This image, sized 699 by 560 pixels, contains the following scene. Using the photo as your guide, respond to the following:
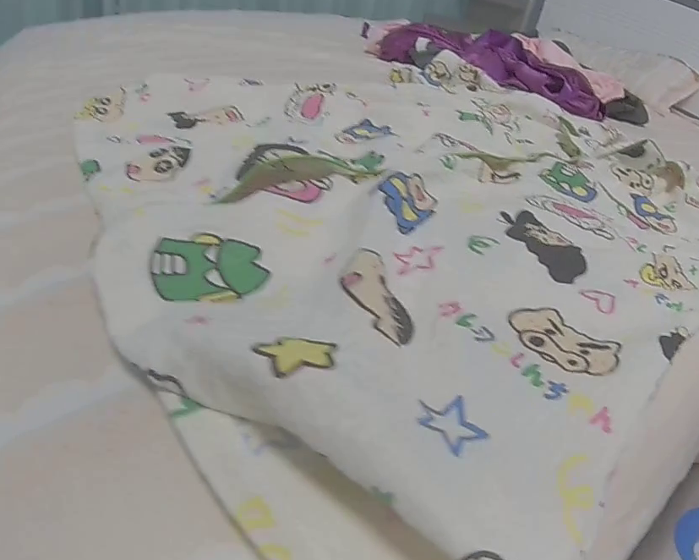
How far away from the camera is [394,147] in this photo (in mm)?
342

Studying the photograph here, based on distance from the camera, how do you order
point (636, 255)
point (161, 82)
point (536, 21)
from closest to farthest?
point (636, 255) → point (161, 82) → point (536, 21)

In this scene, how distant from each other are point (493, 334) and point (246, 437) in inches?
3.82

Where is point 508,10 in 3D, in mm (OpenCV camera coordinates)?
(704, -1370, 1967)

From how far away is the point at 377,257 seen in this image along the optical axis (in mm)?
194

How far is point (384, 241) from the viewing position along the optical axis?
209mm

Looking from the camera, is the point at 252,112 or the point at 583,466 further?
the point at 252,112

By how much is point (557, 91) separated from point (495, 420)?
0.621 meters

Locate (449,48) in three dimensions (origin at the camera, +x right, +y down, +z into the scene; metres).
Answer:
(0.142, -0.375, 0.670)

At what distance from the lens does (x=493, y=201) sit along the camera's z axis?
10.50 inches

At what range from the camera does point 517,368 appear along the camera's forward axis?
0.146 m

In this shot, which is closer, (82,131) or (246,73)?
(82,131)

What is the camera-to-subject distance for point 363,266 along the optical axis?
181 millimetres

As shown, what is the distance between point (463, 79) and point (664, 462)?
0.568m

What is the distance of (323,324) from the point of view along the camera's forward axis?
0.470 feet

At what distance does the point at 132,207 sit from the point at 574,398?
224mm

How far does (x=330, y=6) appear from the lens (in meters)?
1.739

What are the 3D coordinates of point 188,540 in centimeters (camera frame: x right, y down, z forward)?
(-4.5, 6.4, 10.0)

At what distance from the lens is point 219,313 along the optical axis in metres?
0.155

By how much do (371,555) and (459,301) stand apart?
4.26 inches

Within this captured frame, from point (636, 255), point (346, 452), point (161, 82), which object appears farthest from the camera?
point (161, 82)

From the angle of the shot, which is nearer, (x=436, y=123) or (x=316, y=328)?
(x=316, y=328)

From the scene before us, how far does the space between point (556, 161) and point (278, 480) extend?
1.156 ft
